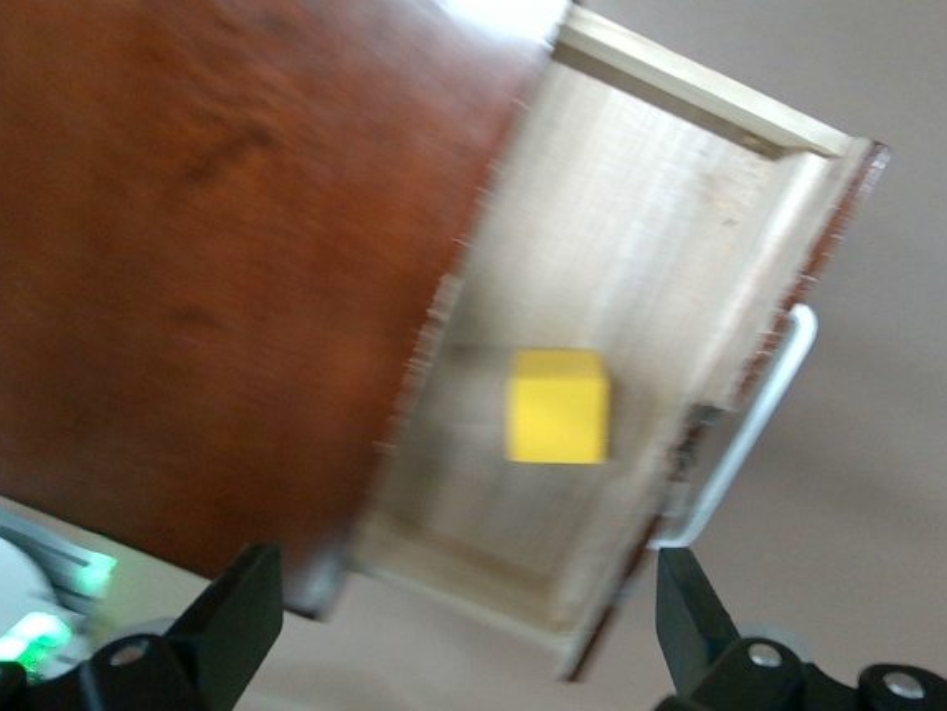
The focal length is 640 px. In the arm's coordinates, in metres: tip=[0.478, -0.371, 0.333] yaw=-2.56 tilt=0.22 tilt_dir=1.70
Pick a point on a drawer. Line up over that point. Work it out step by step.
Drawer: pixel (667, 207)
Where the gripper would land: (528, 321)
Offset right in the picture ~ 0.078 m
Offset up in the picture ~ 0.066 m
Picture right, in the arm's axes = (cos(yaw), sin(yaw)) = (cos(-2.56), sin(-2.56)) = (-0.836, -0.549)
Picture up, in the arm's axes = (-sin(yaw), cos(yaw)) = (0.549, -0.836)
Move = offset right * picture right + offset up * picture up = 0.078 * (-0.836, -0.549) + 0.066 * (0.549, -0.836) = (-0.029, -0.098) m
Target = tip + move = (0.478, -0.371) + (-0.029, -0.098) = (0.449, -0.469) m
Distance to move = sqrt((-0.029)**2 + (-0.098)**2) = 0.102 m
Lined up to begin with (within 0.02 m)? 0.102 >= 0.02, so no
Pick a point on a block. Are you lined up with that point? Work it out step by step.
Block: pixel (558, 388)
Where the gripper would land: (528, 321)
Offset right in the picture ~ 0.019 m
Offset up in the picture ~ -0.021 m
Picture right, in the arm's axes = (cos(yaw), sin(yaw)) = (cos(-2.56), sin(-2.56)) = (-0.836, -0.549)
Picture up, in the arm's axes = (-sin(yaw), cos(yaw)) = (0.549, -0.836)
Move = offset right * picture right + offset up * picture up = 0.019 * (-0.836, -0.549) + (-0.021) * (0.549, -0.836) = (-0.027, 0.007) m
Target = tip + move = (0.478, -0.371) + (-0.027, 0.007) = (0.451, -0.364) m
Distance to move = sqrt((-0.027)**2 + 0.007**2) = 0.028 m
Lined up (within 0.02 m)? 0.028 >= 0.02, so no
